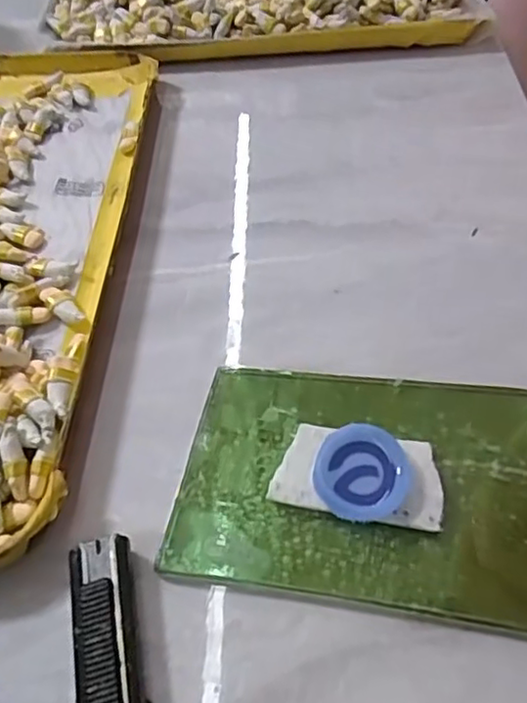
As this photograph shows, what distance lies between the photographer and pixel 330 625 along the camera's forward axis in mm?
172

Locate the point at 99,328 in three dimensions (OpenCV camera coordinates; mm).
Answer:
(-59, -9, 228)

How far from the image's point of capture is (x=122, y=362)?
22.0cm

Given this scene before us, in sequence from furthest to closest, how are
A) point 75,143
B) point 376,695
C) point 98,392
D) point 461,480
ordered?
point 75,143 → point 98,392 → point 461,480 → point 376,695

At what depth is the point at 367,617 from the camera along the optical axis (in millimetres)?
173

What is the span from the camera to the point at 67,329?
0.225m

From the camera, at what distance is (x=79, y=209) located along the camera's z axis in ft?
0.847

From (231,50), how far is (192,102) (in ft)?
0.126

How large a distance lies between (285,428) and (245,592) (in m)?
0.046

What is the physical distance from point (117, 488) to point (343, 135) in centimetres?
17.9

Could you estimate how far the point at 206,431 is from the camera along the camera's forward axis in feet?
0.654

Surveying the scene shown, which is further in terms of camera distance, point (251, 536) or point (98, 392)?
point (98, 392)

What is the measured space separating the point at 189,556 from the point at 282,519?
27 mm

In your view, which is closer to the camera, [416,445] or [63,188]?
[416,445]

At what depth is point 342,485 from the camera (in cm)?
18.4

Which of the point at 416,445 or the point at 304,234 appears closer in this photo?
the point at 416,445

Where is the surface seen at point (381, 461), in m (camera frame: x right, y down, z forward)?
(0.035, 0.031, 0.186)

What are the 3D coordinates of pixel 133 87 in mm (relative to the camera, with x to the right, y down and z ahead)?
(-66, -133, 304)

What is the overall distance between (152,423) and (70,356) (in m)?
0.035

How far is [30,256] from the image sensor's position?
24.5cm

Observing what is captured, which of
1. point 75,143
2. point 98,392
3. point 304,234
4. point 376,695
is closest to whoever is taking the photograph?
point 376,695

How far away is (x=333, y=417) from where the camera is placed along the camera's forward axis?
198 millimetres

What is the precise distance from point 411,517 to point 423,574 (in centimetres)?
1.4
